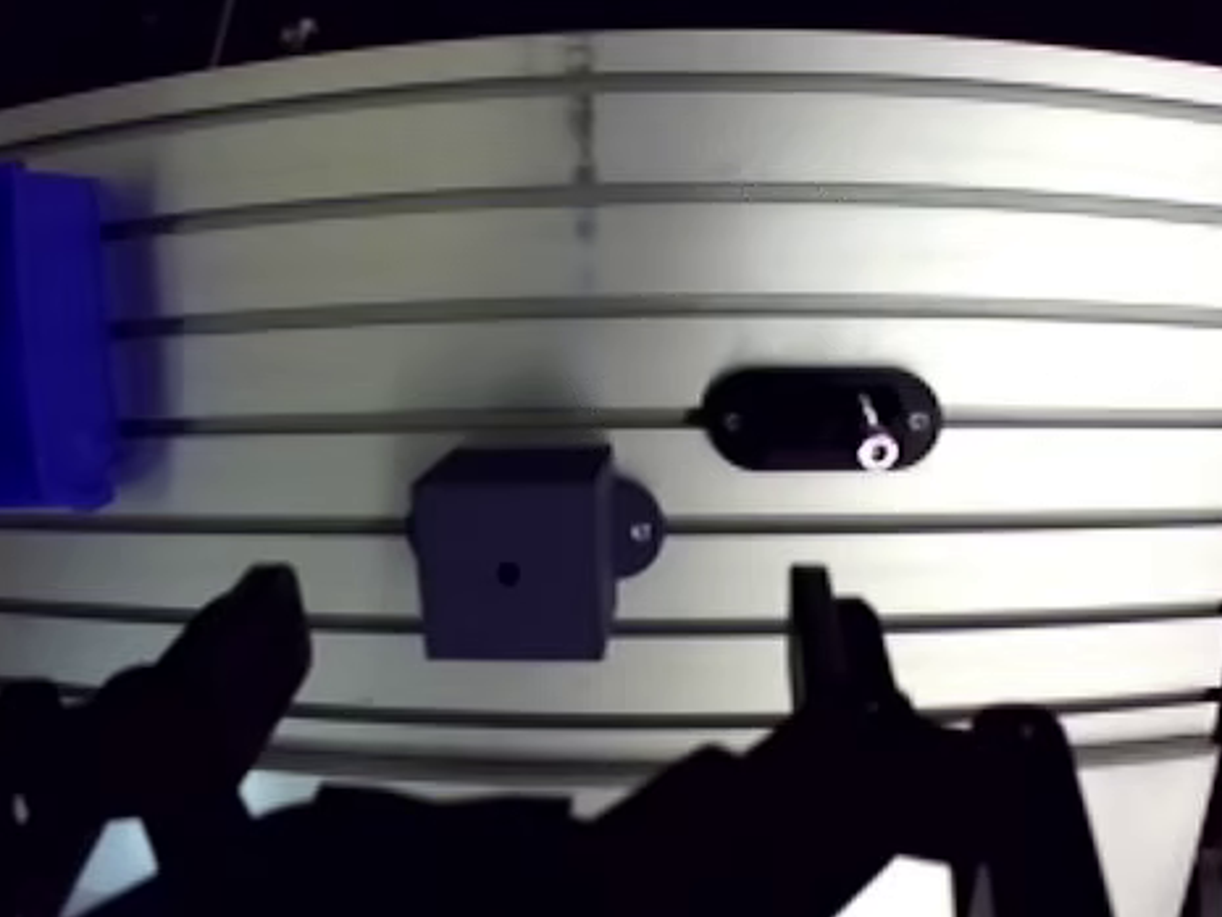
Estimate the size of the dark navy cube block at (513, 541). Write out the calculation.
Actual size ≈ 8.7 cm
Edge pixels: (513, 450), (513, 658)
Apparent size = 658 - 450 = 208 px
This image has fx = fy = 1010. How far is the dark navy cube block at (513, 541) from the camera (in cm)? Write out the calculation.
Distance from the camera = focal length × actual size / apparent size = 1010 × 8.7 / 208 = 42.2 cm
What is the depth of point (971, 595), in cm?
47.2
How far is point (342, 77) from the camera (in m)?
0.411
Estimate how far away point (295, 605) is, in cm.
16.3
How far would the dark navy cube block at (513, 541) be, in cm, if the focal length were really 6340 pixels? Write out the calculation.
Distance from the camera = focal length × actual size / apparent size = 6340 × 8.7 / 208 = 265.2 cm
